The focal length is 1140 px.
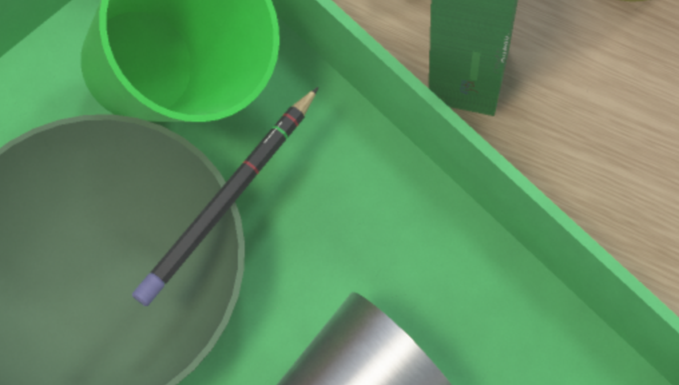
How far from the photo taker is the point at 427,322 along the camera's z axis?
0.586 metres

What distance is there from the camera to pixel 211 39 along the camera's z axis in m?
0.597

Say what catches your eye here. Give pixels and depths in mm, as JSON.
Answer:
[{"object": "cup", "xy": [181, 35], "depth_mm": 616}, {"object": "bowl", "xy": [78, 266], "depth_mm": 603}, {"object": "pencil", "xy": [222, 201], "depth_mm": 551}]

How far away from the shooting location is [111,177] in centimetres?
60.5

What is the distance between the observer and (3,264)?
594 millimetres

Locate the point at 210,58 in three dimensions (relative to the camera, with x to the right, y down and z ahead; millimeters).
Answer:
(-67, -70, 600)

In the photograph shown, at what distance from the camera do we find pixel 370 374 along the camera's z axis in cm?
50.6

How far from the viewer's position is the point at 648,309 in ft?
1.684

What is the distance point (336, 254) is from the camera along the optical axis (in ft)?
1.972

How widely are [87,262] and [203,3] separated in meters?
0.148

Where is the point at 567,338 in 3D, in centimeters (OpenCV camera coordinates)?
(11.6, 7.5, 57.9)

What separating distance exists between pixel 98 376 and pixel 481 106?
9.54 inches

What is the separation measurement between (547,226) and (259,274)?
15.4cm

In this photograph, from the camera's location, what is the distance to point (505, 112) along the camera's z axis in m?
0.624
